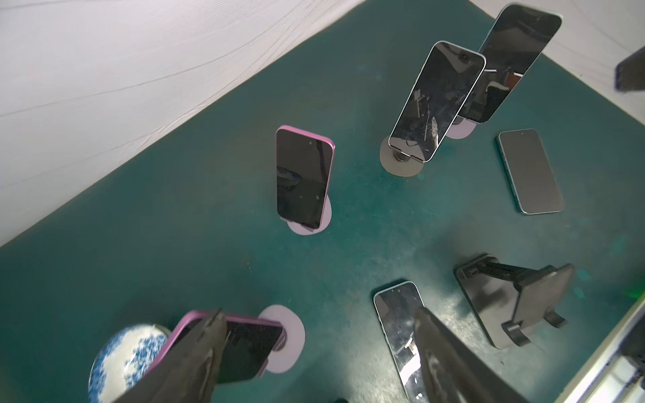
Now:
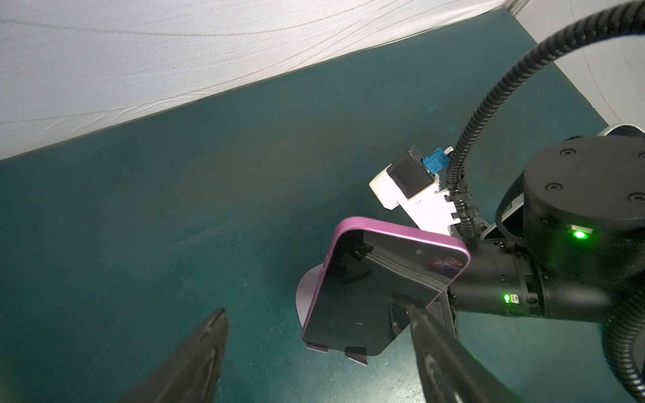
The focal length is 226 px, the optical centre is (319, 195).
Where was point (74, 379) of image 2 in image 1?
[174, 275]
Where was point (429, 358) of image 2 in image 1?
on the gripper
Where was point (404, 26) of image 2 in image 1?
[334, 11]
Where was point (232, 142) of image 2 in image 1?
[229, 130]
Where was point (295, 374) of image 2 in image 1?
[292, 253]
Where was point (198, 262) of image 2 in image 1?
[223, 204]
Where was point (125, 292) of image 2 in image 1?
[188, 229]
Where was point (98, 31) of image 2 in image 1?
[140, 84]
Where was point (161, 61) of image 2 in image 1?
[174, 91]
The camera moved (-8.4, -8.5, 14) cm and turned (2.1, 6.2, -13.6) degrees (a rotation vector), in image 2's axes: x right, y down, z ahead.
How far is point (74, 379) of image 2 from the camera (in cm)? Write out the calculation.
Match in image 1: (174, 275)
Lens distortion: small, but non-square pixels can throw off triangulation
Estimated depth ≈ 20.8 cm
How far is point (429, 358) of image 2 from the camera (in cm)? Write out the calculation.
Match in image 1: it moves with the camera, so can't triangulate
Estimated depth ≈ 8.3 cm
